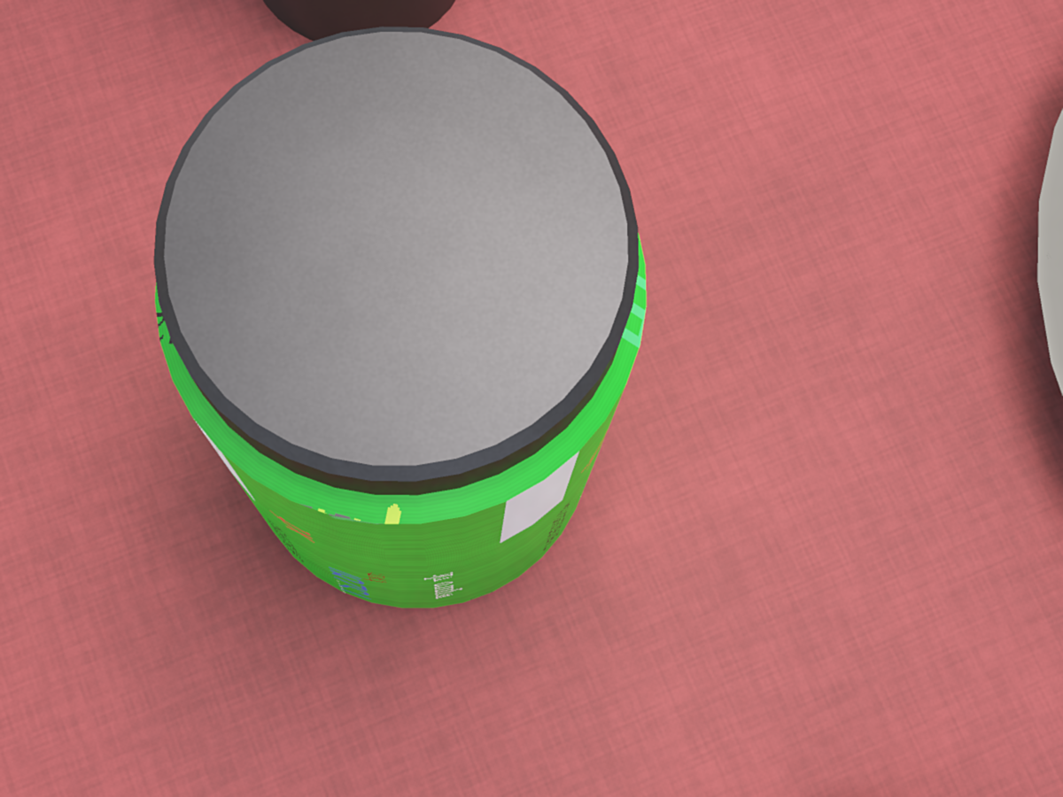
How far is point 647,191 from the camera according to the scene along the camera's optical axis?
388 mm

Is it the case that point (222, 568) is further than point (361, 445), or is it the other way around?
point (222, 568)

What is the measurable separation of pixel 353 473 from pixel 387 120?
0.06m

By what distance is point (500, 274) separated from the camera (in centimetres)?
23.3

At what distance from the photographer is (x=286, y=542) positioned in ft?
1.06

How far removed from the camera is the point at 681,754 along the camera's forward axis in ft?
1.15

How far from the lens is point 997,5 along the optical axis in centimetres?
40.6

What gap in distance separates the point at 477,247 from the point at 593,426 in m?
0.04

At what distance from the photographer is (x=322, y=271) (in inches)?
9.12

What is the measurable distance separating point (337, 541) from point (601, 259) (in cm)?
7.5

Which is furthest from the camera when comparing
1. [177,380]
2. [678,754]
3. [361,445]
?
[678,754]

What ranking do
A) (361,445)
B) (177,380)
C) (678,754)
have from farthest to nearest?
(678,754) > (177,380) > (361,445)

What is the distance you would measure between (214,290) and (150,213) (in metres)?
0.16

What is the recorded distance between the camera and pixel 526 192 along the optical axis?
9.32 inches

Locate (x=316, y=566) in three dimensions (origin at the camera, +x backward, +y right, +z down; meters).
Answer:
(-0.327, -0.047, 0.037)

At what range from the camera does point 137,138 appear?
0.39 metres

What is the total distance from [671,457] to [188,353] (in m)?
0.17

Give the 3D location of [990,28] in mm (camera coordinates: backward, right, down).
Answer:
(-405, 125, -100)

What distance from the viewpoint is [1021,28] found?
1.329 feet

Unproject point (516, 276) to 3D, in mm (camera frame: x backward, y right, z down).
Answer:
(-233, -2, -19)

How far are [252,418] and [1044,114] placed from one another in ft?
0.86
